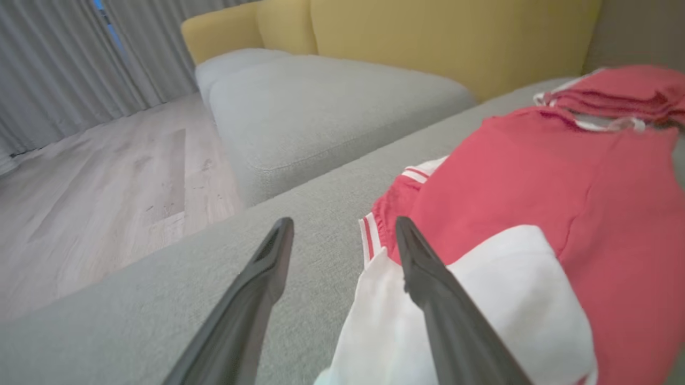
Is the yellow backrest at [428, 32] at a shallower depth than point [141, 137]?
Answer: Yep.
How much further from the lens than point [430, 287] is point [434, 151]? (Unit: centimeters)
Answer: 24.1 cm.
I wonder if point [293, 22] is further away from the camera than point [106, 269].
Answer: Yep.
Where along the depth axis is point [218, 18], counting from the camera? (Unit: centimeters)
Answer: 208.4 cm.
